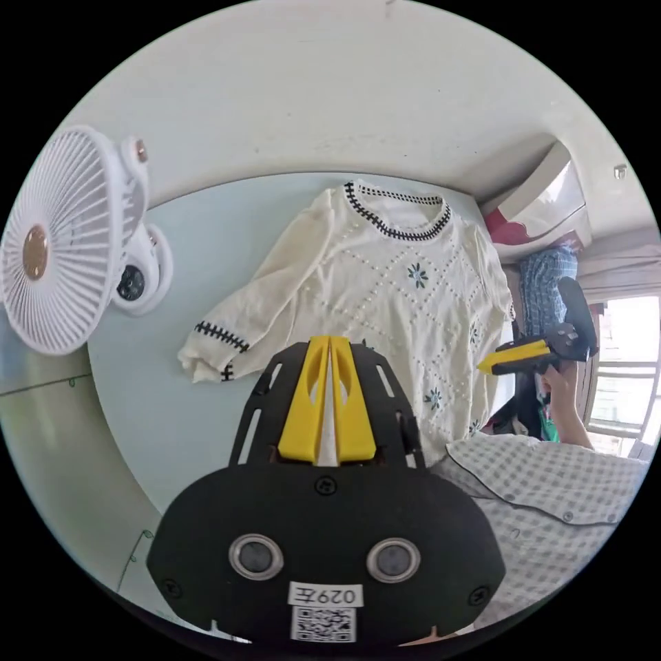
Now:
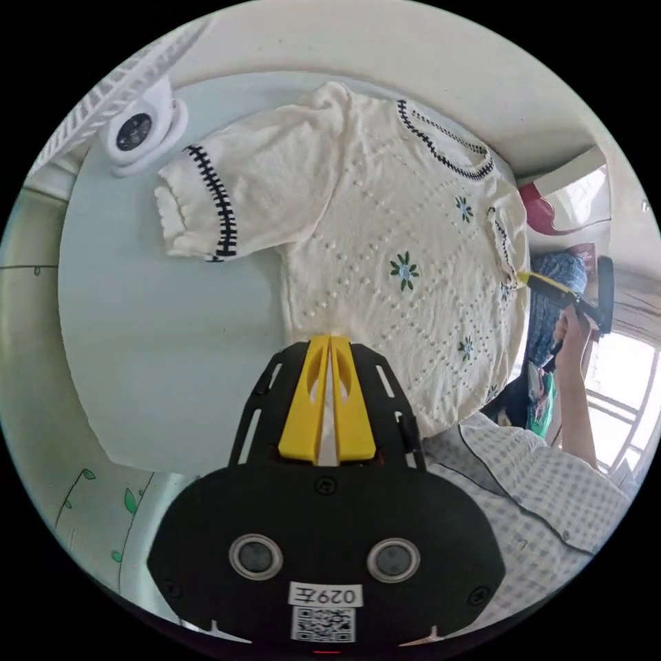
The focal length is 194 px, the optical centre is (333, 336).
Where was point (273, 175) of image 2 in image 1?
[249, 307]
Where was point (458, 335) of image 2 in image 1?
[423, 390]
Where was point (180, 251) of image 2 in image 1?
[200, 379]
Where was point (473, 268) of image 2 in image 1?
[432, 329]
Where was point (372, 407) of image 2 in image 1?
on the gripper
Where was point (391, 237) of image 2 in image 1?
[347, 333]
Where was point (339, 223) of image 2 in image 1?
[304, 335]
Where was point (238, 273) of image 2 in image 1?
[240, 383]
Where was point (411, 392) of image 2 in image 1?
hidden
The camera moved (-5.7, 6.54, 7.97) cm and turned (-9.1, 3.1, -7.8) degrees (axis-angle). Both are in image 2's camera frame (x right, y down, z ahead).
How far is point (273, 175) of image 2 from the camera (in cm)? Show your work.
Same point in image 1: (249, 307)
Lens distortion: too large to triangulate
Depth by eye ≈ 14.6 cm
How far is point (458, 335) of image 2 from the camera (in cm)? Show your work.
Same point in image 1: (423, 390)
Lens distortion: too large to triangulate
Depth by eye ≈ 26.1 cm
